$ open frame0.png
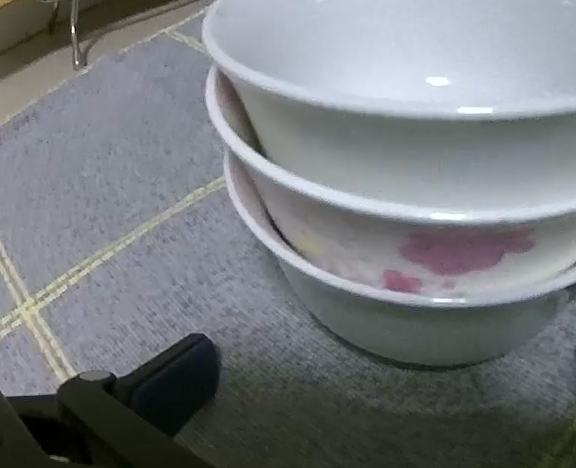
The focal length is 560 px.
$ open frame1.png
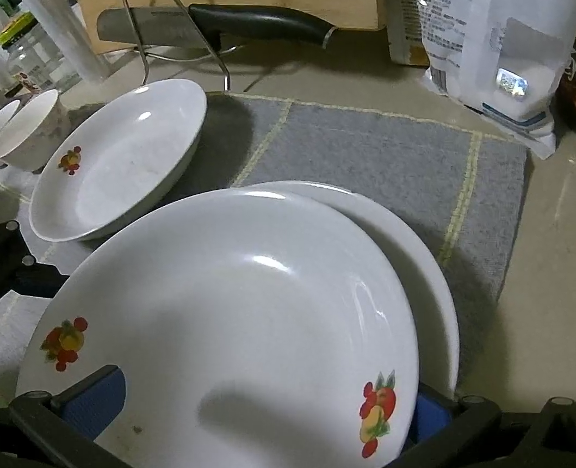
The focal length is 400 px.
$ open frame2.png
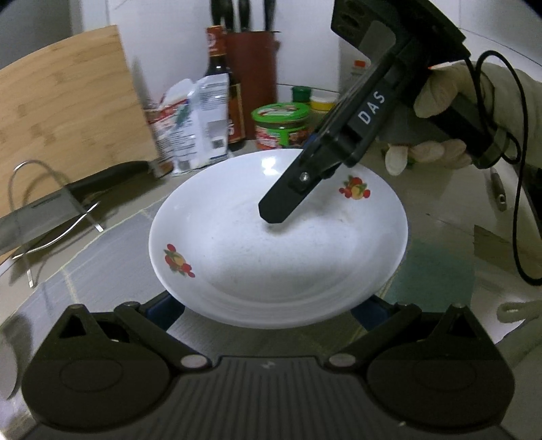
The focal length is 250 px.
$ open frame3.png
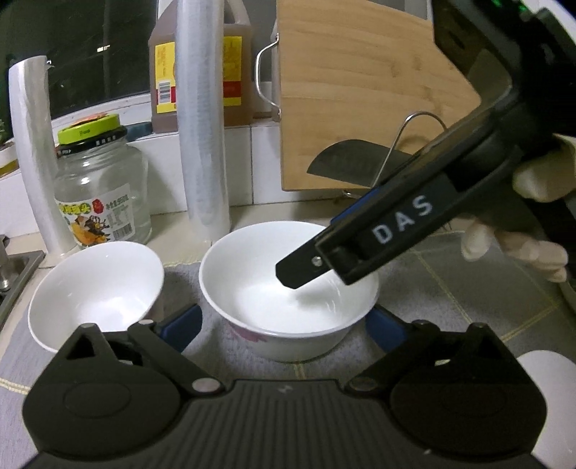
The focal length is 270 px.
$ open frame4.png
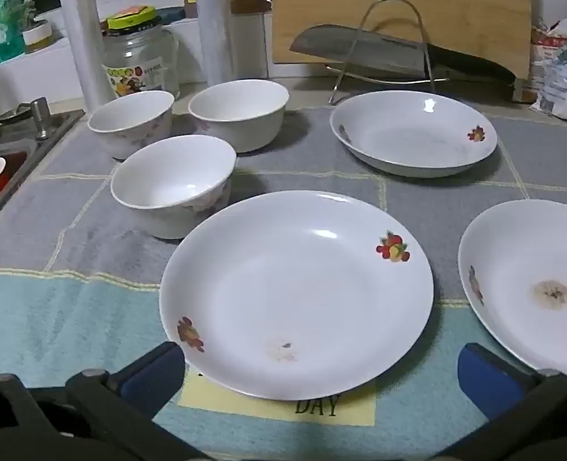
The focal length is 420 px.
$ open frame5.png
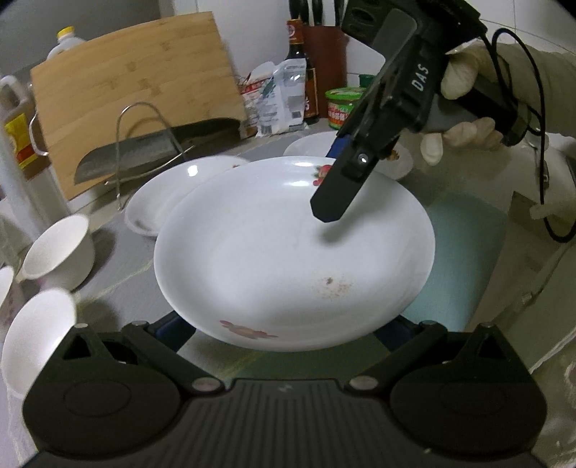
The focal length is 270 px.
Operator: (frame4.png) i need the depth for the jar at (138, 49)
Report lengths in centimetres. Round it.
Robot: 52 cm
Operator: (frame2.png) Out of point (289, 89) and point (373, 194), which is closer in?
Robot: point (373, 194)
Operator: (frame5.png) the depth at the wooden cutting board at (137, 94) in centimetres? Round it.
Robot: 34 cm
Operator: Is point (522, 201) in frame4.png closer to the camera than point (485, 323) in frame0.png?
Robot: no
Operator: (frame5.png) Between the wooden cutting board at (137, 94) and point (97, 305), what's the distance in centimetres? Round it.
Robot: 33 cm
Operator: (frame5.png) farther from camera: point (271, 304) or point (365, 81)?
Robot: point (365, 81)
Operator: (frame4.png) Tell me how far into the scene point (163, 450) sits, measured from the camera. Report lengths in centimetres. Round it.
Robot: 6 cm
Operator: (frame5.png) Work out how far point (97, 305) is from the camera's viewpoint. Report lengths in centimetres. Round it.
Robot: 23 cm
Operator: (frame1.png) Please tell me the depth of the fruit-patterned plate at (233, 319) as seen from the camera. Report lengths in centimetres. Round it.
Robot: 17 cm
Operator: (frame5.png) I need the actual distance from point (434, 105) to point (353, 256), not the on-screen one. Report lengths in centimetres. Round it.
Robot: 13 cm
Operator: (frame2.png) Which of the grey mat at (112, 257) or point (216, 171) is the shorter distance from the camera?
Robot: point (216, 171)
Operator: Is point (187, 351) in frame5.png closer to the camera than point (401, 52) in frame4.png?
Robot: yes
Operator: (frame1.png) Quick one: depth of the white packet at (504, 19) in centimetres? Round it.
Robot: 18 cm
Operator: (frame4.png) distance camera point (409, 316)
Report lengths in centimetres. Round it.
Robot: 25 cm
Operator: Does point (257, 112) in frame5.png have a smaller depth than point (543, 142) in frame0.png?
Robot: no
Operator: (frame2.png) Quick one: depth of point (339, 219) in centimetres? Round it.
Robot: 19 cm
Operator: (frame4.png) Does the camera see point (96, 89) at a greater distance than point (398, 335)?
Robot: yes
